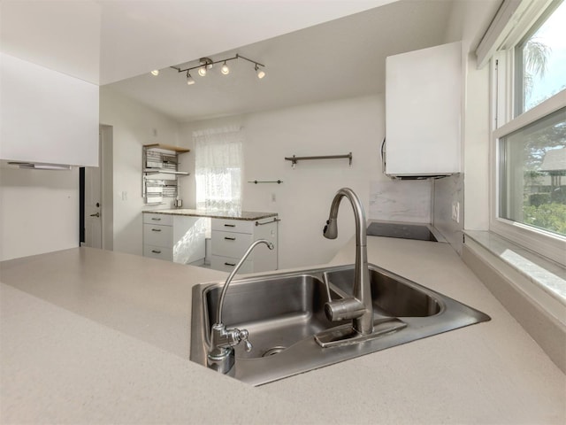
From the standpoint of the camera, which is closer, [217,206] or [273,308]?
[273,308]

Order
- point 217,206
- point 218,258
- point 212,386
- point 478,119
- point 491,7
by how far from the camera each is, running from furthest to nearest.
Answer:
point 217,206, point 218,258, point 478,119, point 491,7, point 212,386

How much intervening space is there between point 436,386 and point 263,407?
0.31 meters

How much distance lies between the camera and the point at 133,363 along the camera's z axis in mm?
390

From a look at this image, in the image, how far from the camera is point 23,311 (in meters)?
0.57

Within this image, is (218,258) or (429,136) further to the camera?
(218,258)

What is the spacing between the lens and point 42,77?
1.06m

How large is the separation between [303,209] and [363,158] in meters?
0.96

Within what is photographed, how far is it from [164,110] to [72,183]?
289cm

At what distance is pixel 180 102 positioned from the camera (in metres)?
3.62

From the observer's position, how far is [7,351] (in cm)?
42

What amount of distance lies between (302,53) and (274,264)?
2421 mm

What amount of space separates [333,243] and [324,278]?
7.35 feet

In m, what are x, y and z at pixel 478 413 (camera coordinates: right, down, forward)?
(0.28, 0.29, 0.38)

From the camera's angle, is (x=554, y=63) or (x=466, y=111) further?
(x=466, y=111)

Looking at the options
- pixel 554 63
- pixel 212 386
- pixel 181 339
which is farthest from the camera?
pixel 554 63

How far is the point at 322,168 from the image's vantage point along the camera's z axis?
3.28 metres

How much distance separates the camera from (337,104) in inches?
124

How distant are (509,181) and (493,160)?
0.45 feet

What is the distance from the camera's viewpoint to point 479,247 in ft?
3.62

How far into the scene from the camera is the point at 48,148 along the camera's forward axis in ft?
3.63

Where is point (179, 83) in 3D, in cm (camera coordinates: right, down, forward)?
(-124, -154, 311)

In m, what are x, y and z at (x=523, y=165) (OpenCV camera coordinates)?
(0.96, -0.19, 1.04)
